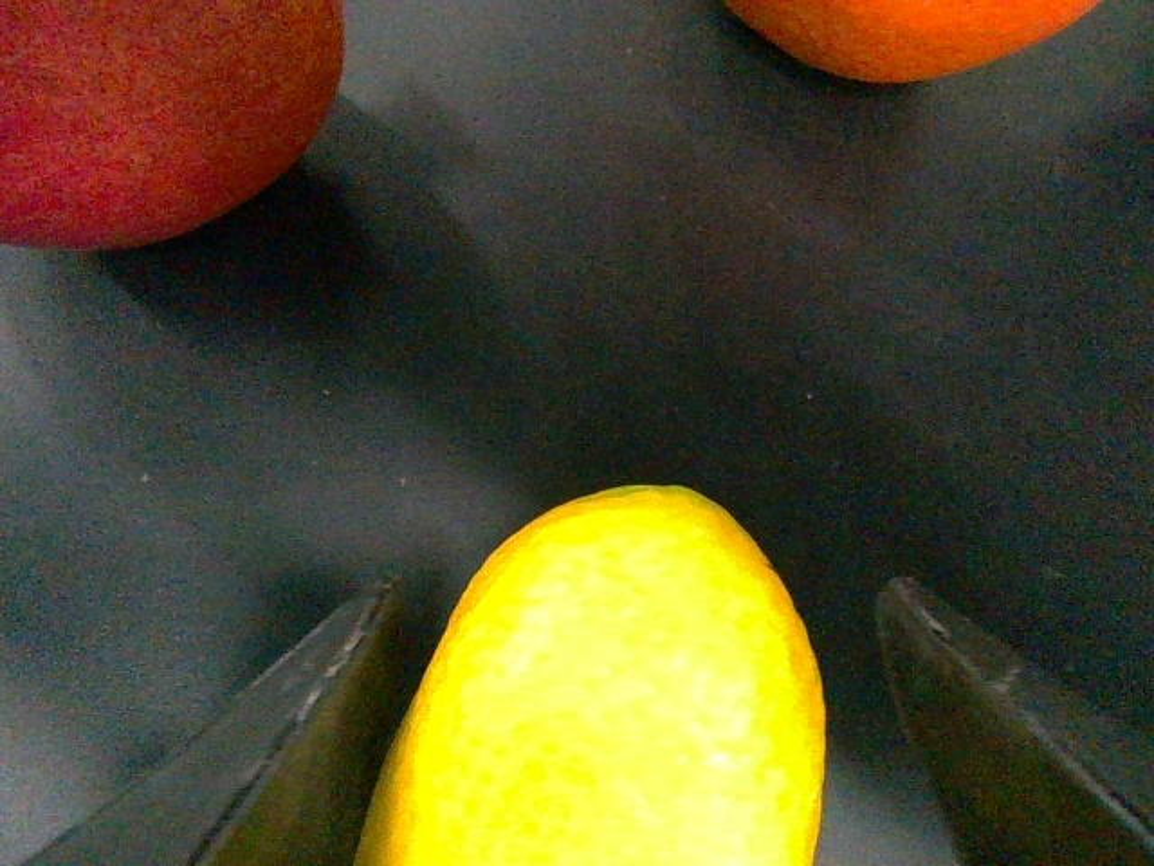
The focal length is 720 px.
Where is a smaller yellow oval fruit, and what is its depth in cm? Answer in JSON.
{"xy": [619, 708], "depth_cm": 7.0}
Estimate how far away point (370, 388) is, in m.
0.129
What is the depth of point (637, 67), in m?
0.149
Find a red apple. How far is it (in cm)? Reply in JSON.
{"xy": [154, 112], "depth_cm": 8.5}
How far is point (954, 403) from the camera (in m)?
0.139
